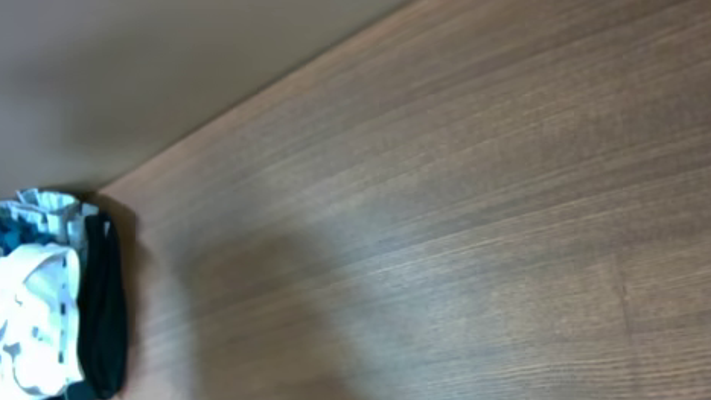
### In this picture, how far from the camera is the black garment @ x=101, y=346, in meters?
~0.580 meters.

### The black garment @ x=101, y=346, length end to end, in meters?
~0.238 meters.

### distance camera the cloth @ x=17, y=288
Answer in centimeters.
~54.1 centimeters.

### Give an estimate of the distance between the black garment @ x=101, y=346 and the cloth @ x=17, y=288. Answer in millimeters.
~105 millimeters.

